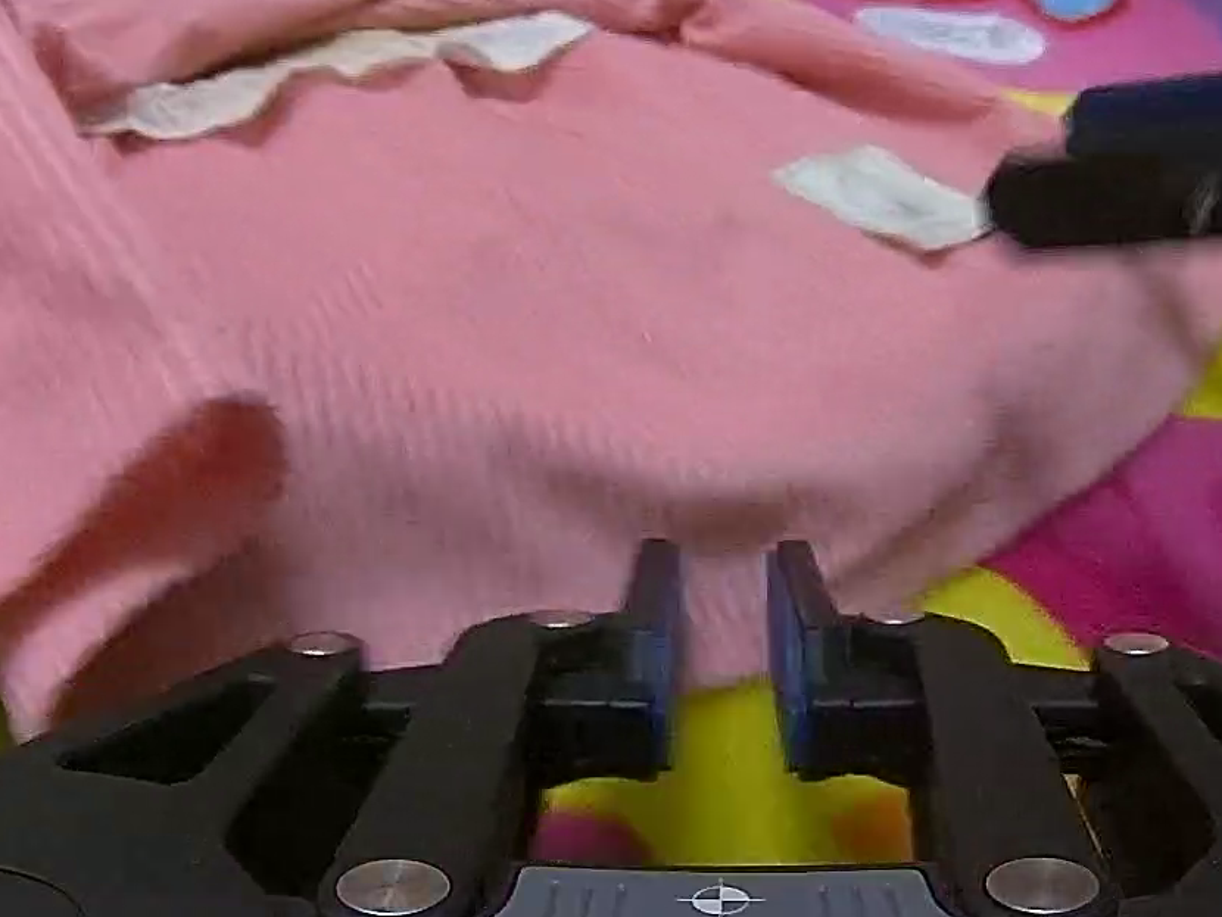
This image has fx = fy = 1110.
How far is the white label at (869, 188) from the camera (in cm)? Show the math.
True size: about 4.9 cm
Opposite edges: (811, 157), (969, 242)
Size in pixels = sqrt((969 - 811)^2 + (242 - 157)^2) = 179 px
Depth = focal length * true size / size in pixels = 1110 * 4.9 / 179 = 30.4 cm
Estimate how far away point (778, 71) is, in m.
0.360
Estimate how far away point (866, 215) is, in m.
0.279
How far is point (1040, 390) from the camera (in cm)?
22.4
